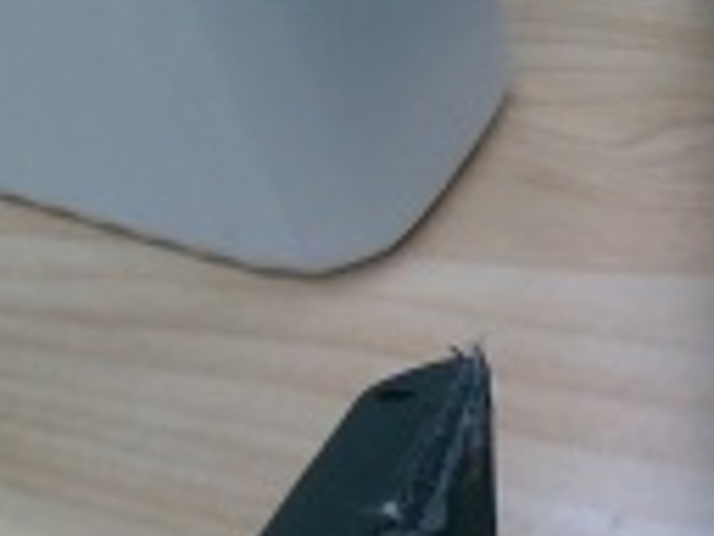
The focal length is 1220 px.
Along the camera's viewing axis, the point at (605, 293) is 20.4 centimetres out.
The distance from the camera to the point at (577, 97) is 24.0 centimetres.
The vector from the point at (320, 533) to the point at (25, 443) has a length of 14.1 centimetres.
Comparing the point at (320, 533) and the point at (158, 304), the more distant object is the point at (158, 304).
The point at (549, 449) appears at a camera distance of 18.6 centimetres.
